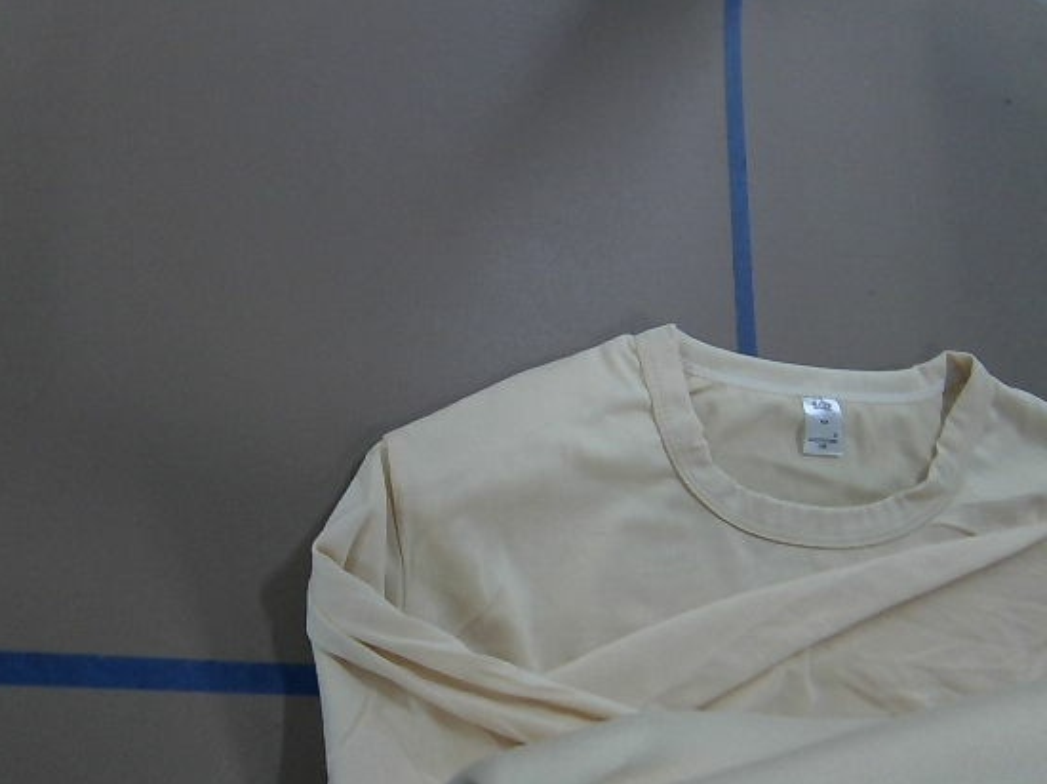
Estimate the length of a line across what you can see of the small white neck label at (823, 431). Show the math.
Actual span ~ 2.6 cm
Opposite edges: (823, 398), (823, 455)
Apparent span = 455 - 398 = 57 px
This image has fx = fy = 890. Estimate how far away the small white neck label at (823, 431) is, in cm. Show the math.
Depth = focal length * actual span / apparent span = 890 * 2.6 / 57 = 40.6 cm
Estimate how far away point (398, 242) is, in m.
0.354
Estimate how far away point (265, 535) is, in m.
0.310
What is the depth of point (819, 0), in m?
0.467
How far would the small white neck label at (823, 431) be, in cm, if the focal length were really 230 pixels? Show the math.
Depth = focal length * actual span / apparent span = 230 * 2.6 / 57 = 10.5 cm
